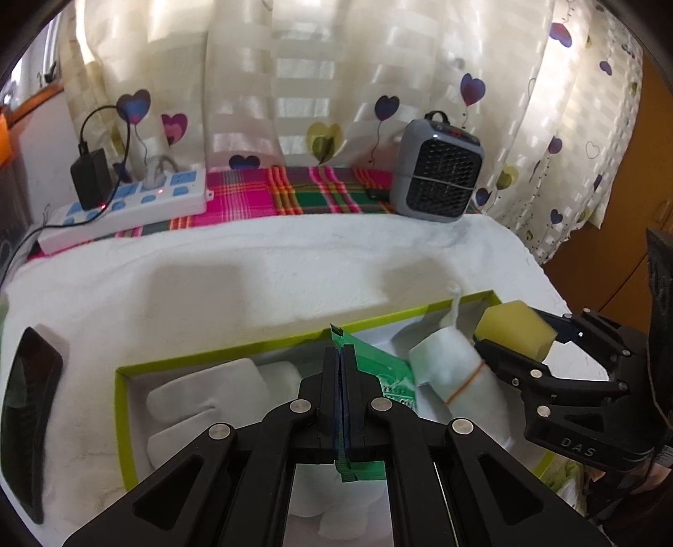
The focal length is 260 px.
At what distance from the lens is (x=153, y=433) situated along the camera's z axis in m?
0.097

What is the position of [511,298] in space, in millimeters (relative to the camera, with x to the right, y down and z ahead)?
(199, 15, 245)

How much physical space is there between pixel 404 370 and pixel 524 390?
7.7 centimetres

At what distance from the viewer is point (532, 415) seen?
0.092m

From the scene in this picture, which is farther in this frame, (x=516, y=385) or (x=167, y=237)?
(x=167, y=237)

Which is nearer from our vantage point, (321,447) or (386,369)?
(321,447)

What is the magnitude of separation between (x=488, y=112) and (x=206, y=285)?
20.35 inches

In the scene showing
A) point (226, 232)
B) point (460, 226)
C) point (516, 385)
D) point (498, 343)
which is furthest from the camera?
point (460, 226)

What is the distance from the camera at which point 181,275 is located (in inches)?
7.26

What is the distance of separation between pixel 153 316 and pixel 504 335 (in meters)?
0.242

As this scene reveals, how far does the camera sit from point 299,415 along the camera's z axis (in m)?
0.072

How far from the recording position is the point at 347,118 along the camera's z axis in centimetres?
31.5

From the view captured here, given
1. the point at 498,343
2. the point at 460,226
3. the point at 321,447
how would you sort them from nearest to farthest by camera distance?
the point at 321,447 < the point at 498,343 < the point at 460,226

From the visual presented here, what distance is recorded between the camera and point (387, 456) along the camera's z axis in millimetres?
63

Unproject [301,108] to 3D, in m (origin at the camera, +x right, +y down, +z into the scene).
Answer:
(-0.046, -0.240, 0.290)

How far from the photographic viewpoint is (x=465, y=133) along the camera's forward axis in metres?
0.252

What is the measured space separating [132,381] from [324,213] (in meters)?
0.262

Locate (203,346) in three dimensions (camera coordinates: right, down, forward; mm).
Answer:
(-87, 40, 152)

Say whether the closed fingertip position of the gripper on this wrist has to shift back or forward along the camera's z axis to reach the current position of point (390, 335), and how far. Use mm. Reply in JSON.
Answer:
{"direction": "forward", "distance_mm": 37}

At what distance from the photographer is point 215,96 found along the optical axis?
227 mm

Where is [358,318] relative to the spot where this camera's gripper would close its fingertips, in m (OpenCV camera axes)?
(0.017, -0.010, 0.064)

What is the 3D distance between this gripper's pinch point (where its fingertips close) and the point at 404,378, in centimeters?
5.2

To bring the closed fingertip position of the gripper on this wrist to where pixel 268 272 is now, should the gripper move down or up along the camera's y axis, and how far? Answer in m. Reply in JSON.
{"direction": "up", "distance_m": 0.045}

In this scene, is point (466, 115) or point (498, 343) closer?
point (498, 343)

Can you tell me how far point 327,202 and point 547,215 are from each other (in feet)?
2.473

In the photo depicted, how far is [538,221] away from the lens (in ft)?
2.125

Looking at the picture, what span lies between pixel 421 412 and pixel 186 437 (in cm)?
13.8
